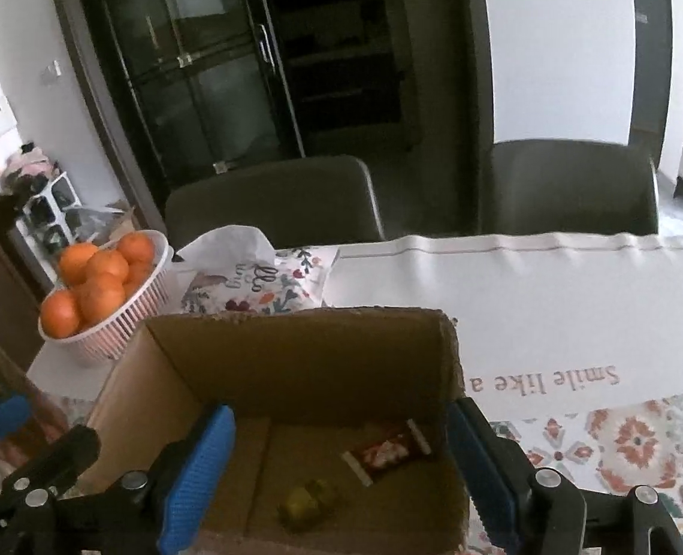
measured depth of point (359, 419)	0.309 metres
point (340, 94) depth (from camera)	1.364 metres
foreground pick, point (175, 310) vs point (441, 100)	point (175, 310)
point (295, 75) z distance from camera	1.300 metres
